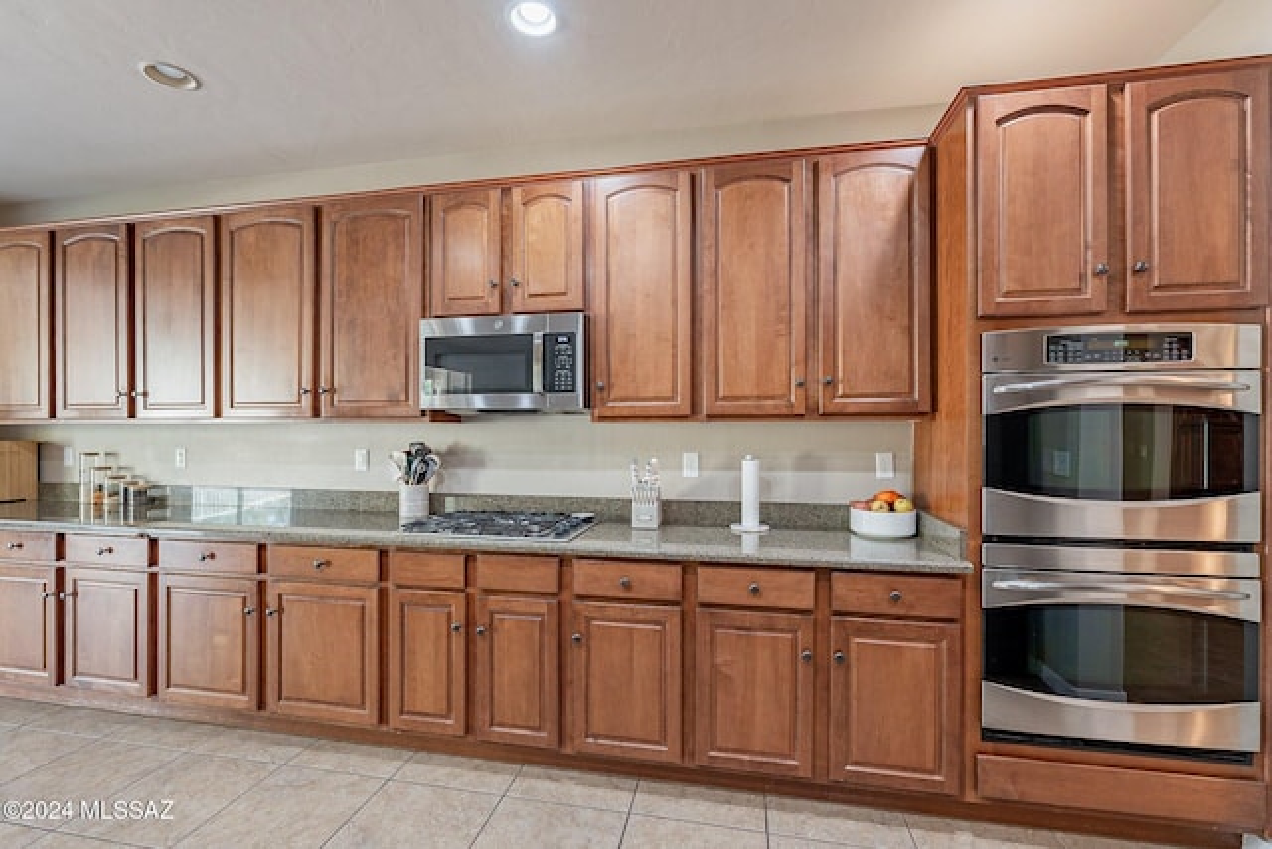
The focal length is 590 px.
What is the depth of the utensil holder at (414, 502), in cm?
282.2
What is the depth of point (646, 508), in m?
2.55
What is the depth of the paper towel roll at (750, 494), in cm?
244.7
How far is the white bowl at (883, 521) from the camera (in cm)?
230.4
